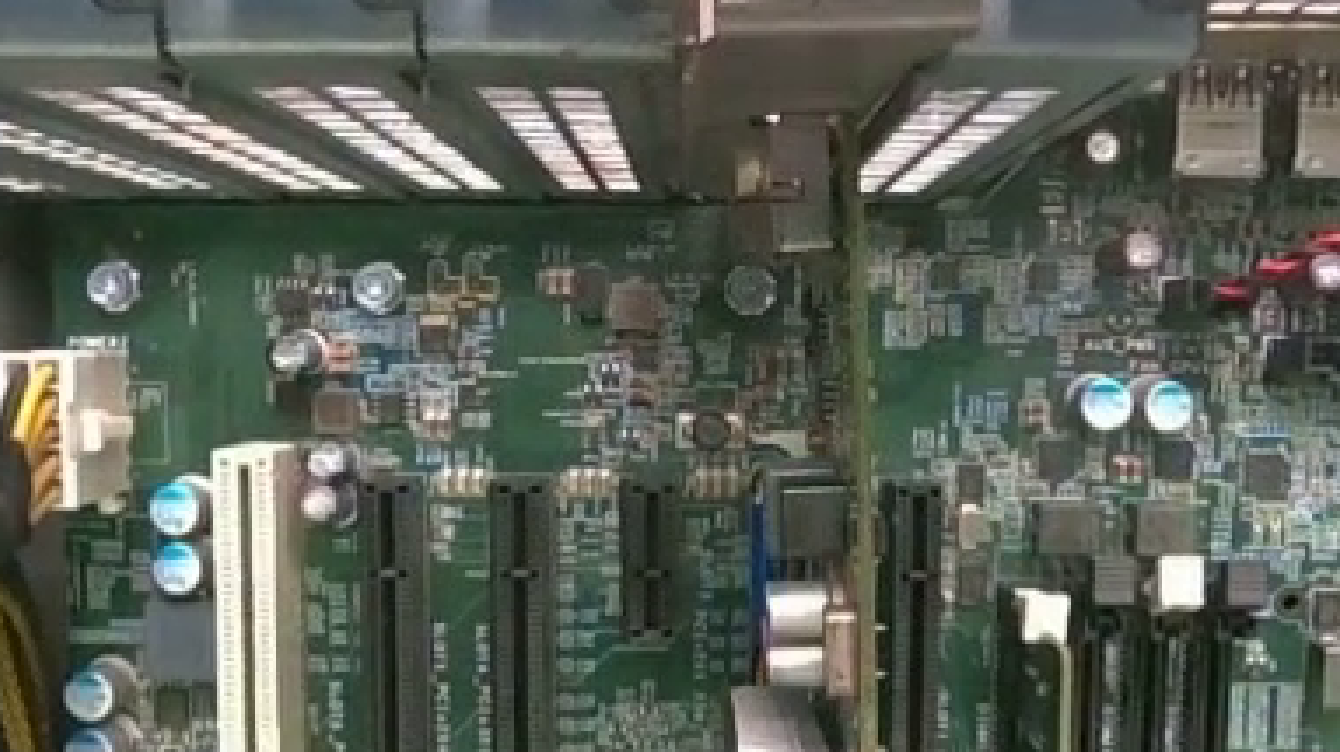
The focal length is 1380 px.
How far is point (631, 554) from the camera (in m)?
0.214
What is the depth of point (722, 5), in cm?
10.8
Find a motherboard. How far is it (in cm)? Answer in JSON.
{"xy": [1327, 543], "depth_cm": 22.2}
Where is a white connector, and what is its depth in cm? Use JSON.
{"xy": [89, 376], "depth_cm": 20.1}
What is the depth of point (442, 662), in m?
0.222
